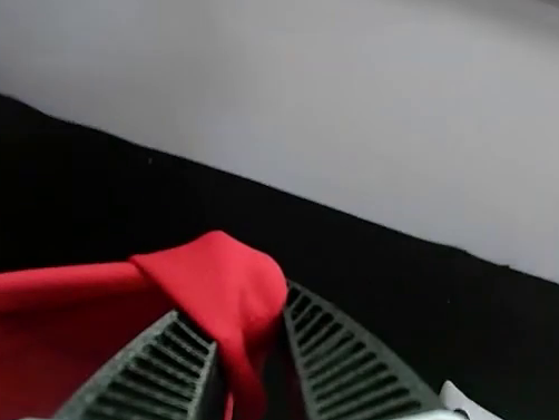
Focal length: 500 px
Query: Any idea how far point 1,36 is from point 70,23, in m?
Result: I'd say 0.063m.
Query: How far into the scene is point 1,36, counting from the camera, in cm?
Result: About 38.0cm from the camera.
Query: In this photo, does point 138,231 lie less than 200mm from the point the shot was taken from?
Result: No.
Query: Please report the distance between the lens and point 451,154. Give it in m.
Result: 0.389m or so.
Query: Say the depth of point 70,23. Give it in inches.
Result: Estimated at 14.2in.
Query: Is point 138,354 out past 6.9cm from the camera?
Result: Yes.
